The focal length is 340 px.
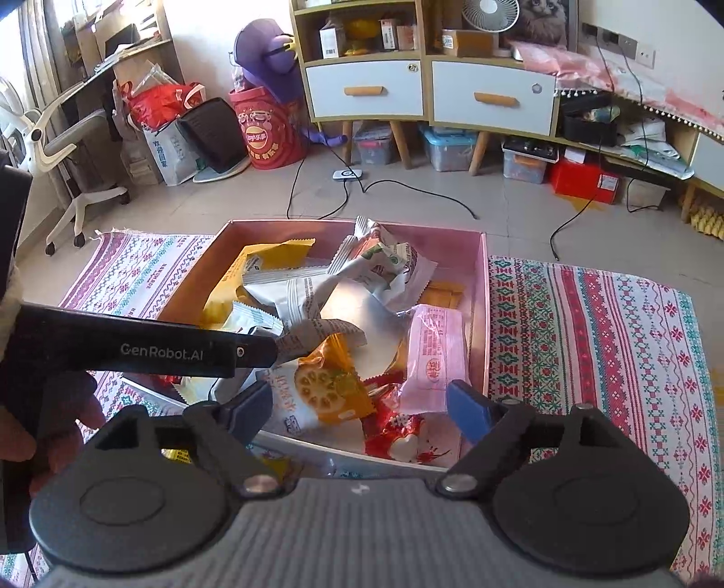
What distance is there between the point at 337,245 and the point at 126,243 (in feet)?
1.152

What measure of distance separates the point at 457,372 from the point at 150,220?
4.589ft

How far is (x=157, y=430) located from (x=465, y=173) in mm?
1167

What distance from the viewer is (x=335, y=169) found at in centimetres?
113.8

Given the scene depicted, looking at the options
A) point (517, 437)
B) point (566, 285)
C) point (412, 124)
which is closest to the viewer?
point (517, 437)

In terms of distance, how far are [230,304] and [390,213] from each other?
761 millimetres

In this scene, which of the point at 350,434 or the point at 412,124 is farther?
the point at 412,124

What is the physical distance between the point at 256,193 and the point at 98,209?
1067 millimetres

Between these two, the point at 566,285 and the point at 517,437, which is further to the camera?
the point at 566,285

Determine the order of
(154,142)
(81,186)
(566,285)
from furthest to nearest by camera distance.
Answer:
(81,186)
(154,142)
(566,285)

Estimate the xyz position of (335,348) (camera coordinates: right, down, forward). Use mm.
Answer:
(-13, 23, 185)

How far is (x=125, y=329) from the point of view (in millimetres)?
99

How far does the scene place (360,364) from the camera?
0.250 metres

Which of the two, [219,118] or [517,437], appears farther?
[219,118]

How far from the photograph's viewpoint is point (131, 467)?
5.1cm

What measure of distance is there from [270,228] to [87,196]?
166.8 centimetres

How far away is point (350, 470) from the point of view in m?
0.186

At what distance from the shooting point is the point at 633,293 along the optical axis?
0.834ft

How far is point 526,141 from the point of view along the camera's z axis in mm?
882

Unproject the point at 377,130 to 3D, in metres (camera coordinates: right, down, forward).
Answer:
(0.062, -0.613, 1.048)

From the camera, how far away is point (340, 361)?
184 millimetres

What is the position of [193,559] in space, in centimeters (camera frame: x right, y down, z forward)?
(-2.4, 3.7, 3.4)

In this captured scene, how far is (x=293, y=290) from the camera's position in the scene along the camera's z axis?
233mm
